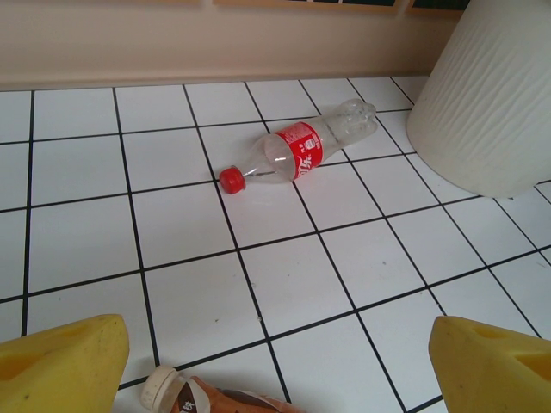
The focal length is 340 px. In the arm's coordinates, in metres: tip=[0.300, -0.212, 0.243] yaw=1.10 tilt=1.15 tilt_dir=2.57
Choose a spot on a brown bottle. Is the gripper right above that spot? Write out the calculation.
Brown bottle: pixel (211, 397)
Spot straight below the gripper: below the image
Offset right in the image ≈ -0.007 m
Offset up in the image ≈ 0.016 m
Image right, in the arm's axes = (cos(yaw), sin(yaw)) = (cos(1.10), sin(1.10)) = (0.454, 0.891)
Image up, in the arm's axes = (-sin(yaw), cos(yaw)) = (-0.891, 0.454)
Move = offset right * image right + offset up * image up = -0.007 * (0.454, 0.891) + 0.016 * (-0.891, 0.454) = (-0.017, 0.001) m
Goal = tip + move = (0.300, -0.212) + (-0.017, 0.001) = (0.283, -0.211) m
Distance to move = sqrt((-0.017)^2 + 0.001^2) = 0.017 m
Lined up (within 0.02 m)? 0.017 < 0.02, so yes
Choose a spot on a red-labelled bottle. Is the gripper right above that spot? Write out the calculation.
Red-labelled bottle: pixel (296, 153)
Spot straight below the gripper: below the image
Offset right in the image ≈ 0.063 m
Offset up in the image ≈ 0.275 m
Image right, in the arm's axes = (cos(yaw), sin(yaw)) = (cos(1.10), sin(1.10)) = (0.454, 0.891)
Image up, in the arm's axes = (-sin(yaw), cos(yaw)) = (-0.891, 0.454)
Move = offset right * image right + offset up * image up = 0.063 * (0.454, 0.891) + 0.275 * (-0.891, 0.454) = (-0.216, 0.181) m
Goal = tip + move = (0.300, -0.212) + (-0.216, 0.181) = (0.084, -0.031) m
Distance to move = sqrt((-0.216)^2 + 0.181^2) = 0.282 m
Lined up (within 0.02 m)? 0.282 >= 0.02, so no
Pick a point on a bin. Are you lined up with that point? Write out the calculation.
Bin: pixel (491, 95)
Spot straight below the gripper: below the image
Offset right in the image ≈ 0.284 m
Offset up in the image ≈ 0.331 m
Image right, in the arm's axes = (cos(yaw), sin(yaw)) = (cos(1.10), sin(1.10)) = (0.454, 0.891)
Image up, in the arm's axes = (-sin(yaw), cos(yaw)) = (-0.891, 0.454)
Move = offset right * image right + offset up * image up = 0.284 * (0.454, 0.891) + 0.331 * (-0.891, 0.454) = (-0.166, 0.403) m
Goal = tip + move = (0.300, -0.212) + (-0.166, 0.403) = (0.134, 0.191) m
Distance to move = sqrt((-0.166)^2 + 0.403^2) = 0.436 m
Lined up (within 0.02 m)? 0.436 >= 0.02, so no
